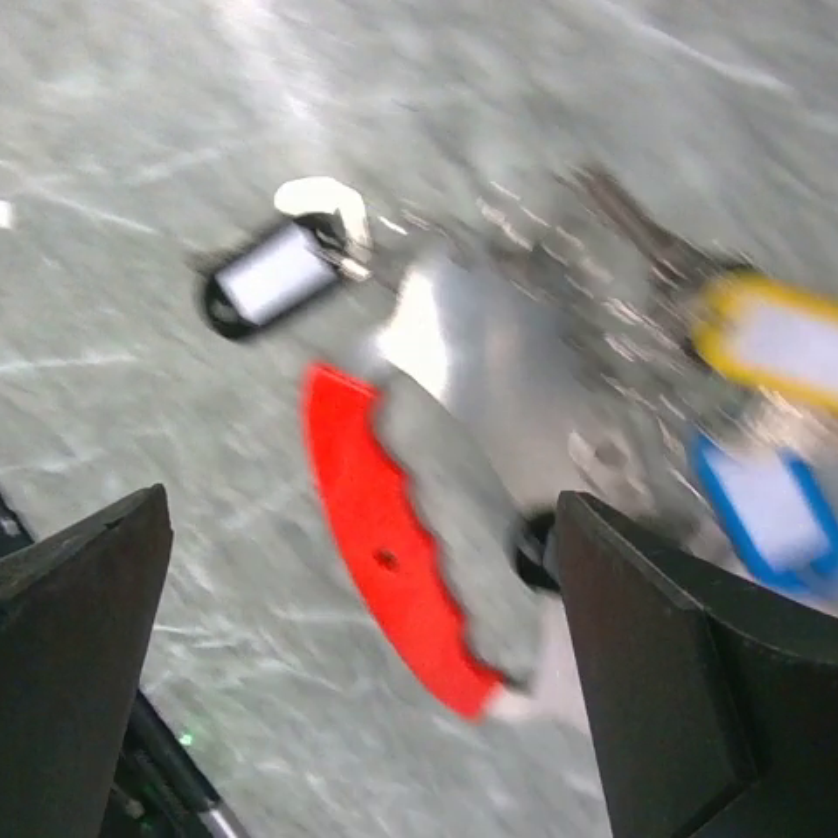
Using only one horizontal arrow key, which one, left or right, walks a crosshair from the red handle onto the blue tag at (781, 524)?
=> Right
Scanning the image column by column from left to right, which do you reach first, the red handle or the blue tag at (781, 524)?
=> The red handle
